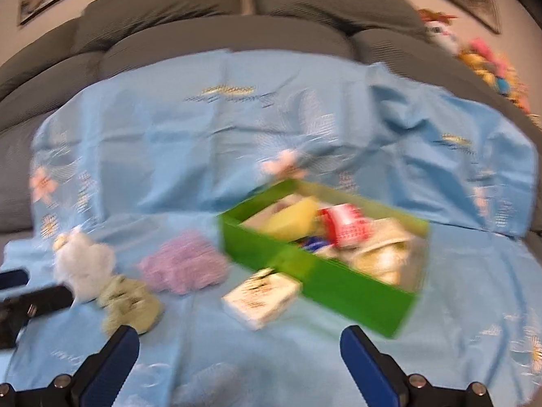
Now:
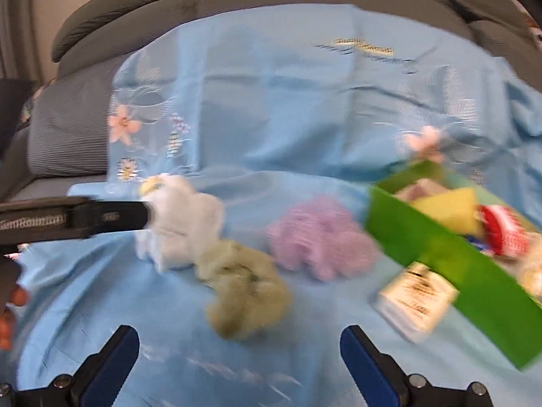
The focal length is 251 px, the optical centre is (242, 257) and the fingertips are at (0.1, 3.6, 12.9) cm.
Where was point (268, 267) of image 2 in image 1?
[141, 291]
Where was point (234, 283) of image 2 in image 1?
[118, 305]
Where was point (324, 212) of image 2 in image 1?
[184, 244]
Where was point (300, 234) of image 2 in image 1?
[159, 265]
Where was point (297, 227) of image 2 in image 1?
[157, 260]
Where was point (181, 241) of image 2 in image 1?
[86, 281]
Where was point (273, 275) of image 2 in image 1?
[145, 296]
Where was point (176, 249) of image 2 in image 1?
[84, 287]
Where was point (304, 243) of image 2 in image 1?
[162, 271]
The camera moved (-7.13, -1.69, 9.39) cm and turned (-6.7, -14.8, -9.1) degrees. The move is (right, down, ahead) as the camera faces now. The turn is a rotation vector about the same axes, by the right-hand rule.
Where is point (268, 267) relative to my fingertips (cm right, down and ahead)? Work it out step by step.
Same point in image 1: (141, 291)
Lens distortion: too large to triangulate
Depth ≈ 22.7 cm
Right of the camera = (x − centre x) × depth / focal length = (268 − 242) × 22.7 / 251 = 2.4 cm
Down from the camera = (y − centre y) × depth / focal length = (267 − 257) × 22.7 / 251 = 0.9 cm
From the fingertips = (right, down, depth) − fingertips = (2.4, 0.9, 22.7) − (0.1, 3.6, 12.9) = (2.3, -2.7, 9.8) cm
If I closed now, would that point be between the fingertips? no
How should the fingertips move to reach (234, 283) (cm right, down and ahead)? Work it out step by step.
Same point in image 1: (118, 305)
Lens distortion: too large to triangulate
Depth ≈ 21.5 cm
Right of the camera = (x − centre x) × depth / focal length = (234 − 242) × 21.5 / 251 = -0.7 cm
Down from the camera = (y − centre y) × depth / focal length = (283 − 257) × 21.5 / 251 = 2.2 cm
From the fingertips = (right, down, depth) − fingertips = (-0.7, 2.2, 21.5) − (0.1, 3.6, 12.9) = (-0.8, -1.4, 8.6) cm
If I closed now, would that point be between the fingertips? no
